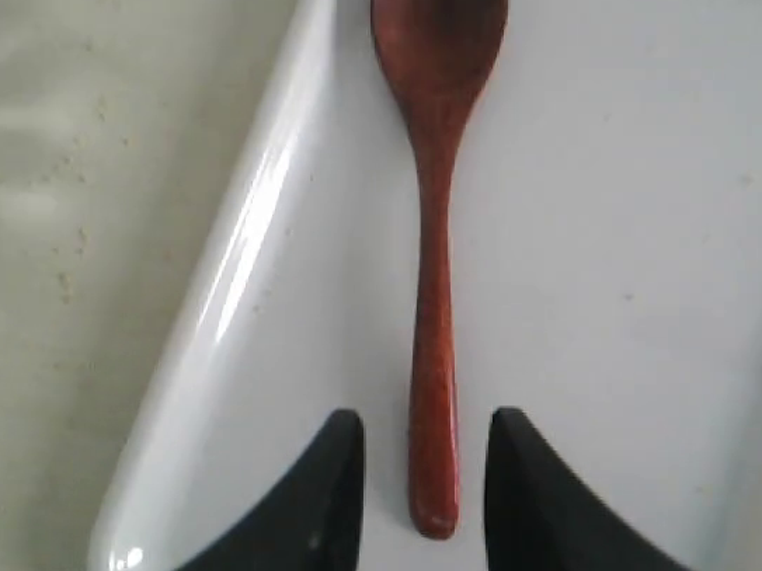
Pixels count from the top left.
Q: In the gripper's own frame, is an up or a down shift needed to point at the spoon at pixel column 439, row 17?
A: up
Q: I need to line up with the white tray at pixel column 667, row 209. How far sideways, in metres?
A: right: 0.08 metres
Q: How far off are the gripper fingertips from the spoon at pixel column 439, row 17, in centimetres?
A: roughly 14 centimetres
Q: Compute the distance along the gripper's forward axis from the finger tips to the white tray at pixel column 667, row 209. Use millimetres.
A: roughly 110 millimetres
